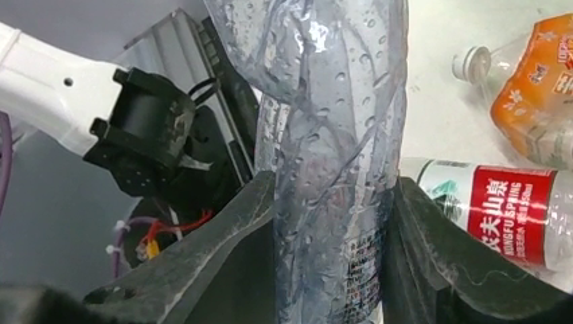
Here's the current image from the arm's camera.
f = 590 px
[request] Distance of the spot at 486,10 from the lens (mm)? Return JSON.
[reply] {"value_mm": 528}
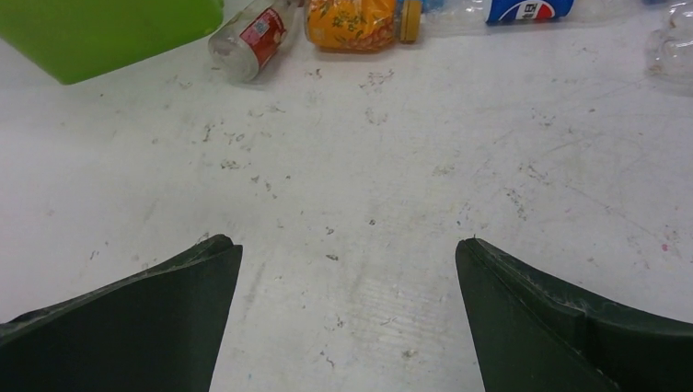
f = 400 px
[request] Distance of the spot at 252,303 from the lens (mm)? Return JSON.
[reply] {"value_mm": 330}
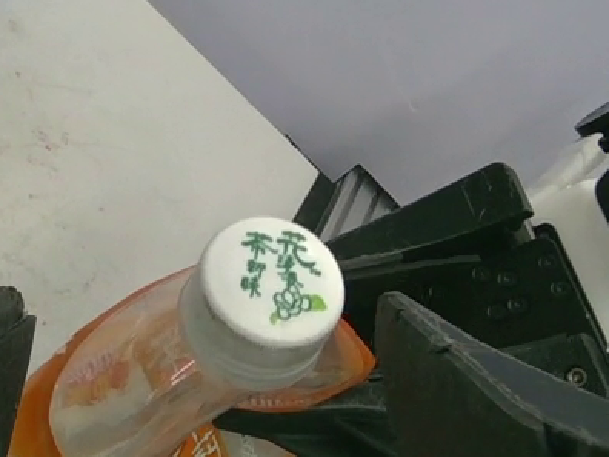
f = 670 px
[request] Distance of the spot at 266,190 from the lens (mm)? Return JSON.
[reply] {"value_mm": 701}
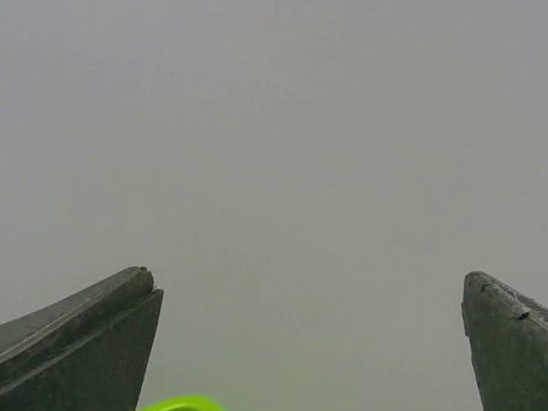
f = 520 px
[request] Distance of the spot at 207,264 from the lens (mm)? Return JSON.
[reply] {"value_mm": 548}
